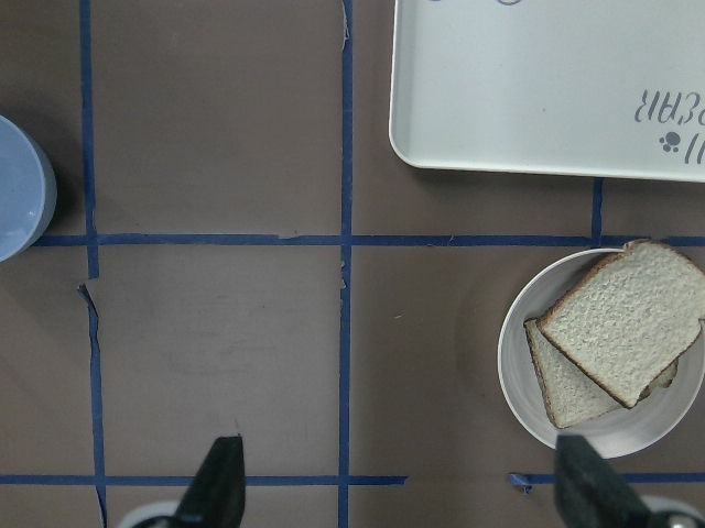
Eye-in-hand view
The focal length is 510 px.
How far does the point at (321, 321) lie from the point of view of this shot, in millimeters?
I'd say 493 millimeters.
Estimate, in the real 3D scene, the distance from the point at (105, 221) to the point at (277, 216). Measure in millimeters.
I'd say 162 millimeters.
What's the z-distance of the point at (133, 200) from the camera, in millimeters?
About 480 millimeters.
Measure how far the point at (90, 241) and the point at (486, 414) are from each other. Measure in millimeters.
I get 416 millimeters.
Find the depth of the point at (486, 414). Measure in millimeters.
Around 505 millimeters.
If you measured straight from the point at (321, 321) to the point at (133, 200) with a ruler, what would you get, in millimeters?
approx 210 millimeters
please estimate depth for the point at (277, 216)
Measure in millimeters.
I'd say 484 millimeters.
